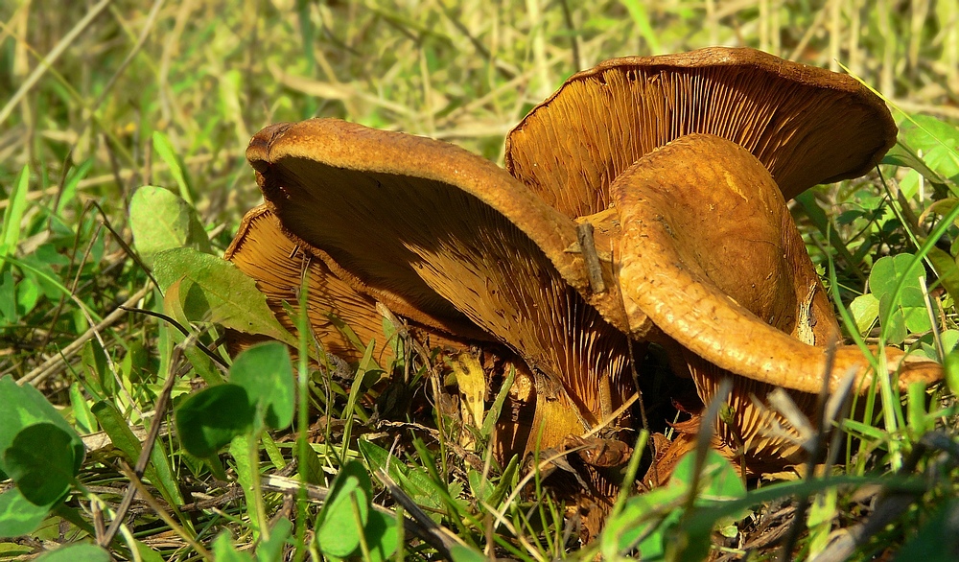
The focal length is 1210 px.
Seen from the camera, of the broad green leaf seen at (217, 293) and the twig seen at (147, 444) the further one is the broad green leaf.
